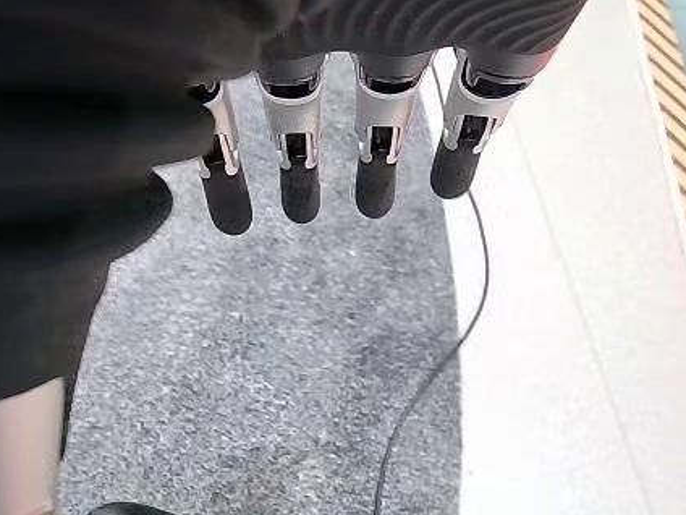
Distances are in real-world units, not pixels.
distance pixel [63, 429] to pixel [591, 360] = 79.1 centimetres
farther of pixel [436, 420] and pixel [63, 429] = pixel [436, 420]
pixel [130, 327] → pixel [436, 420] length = 39.2 centimetres
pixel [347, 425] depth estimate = 59.6 centimetres
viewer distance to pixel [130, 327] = 58.4 centimetres
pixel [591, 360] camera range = 73.6 centimetres
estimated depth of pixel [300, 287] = 66.7 centimetres
